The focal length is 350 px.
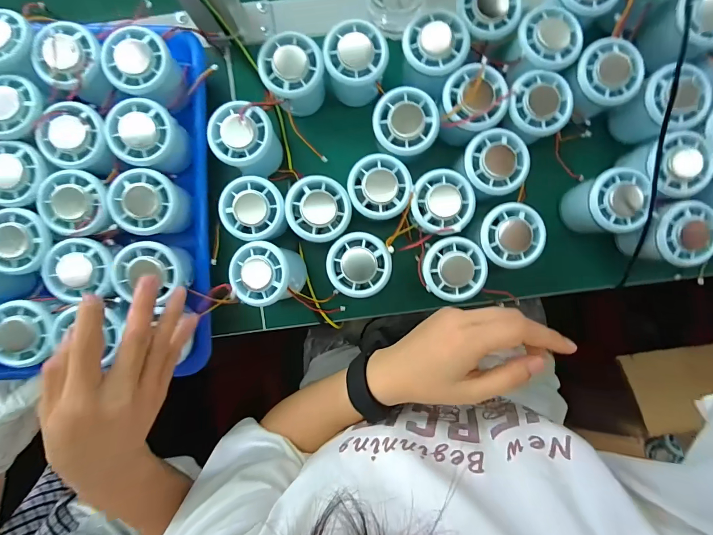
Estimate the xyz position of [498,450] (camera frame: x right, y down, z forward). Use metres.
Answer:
(0.107, 0.137, 0.264)

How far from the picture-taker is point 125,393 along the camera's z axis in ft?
0.801

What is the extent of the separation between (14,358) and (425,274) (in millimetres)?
367

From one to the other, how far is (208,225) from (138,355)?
0.451 feet

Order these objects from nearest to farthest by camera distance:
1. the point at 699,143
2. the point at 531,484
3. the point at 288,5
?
the point at 531,484 < the point at 699,143 < the point at 288,5

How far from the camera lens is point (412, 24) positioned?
0.307 metres

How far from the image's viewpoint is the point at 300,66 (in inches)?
12.20

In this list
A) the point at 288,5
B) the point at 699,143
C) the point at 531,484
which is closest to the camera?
the point at 531,484

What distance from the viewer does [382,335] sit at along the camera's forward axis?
0.350m

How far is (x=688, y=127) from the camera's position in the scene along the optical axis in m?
0.308

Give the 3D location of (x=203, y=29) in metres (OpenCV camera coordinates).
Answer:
(-0.147, -0.227, 0.336)

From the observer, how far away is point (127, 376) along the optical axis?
244 millimetres

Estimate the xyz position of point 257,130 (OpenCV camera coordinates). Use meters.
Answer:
(-0.088, -0.121, 0.312)

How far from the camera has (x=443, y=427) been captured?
0.994ft

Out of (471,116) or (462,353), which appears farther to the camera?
(471,116)

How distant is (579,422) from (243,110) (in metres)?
0.703

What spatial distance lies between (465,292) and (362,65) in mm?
224

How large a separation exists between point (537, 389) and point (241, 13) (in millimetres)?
559

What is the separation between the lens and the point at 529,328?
0.246 metres

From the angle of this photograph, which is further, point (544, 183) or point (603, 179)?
point (544, 183)

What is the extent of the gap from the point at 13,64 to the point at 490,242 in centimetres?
43.7

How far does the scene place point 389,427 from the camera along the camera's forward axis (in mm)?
299

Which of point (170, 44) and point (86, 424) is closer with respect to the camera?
point (86, 424)
